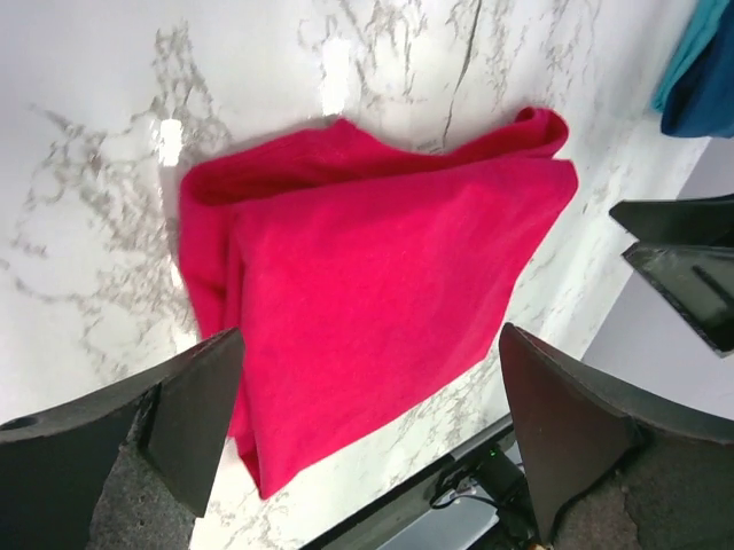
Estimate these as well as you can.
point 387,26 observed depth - 202 mm.
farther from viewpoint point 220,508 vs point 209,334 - Point 220,508.
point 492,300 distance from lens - 358 mm.
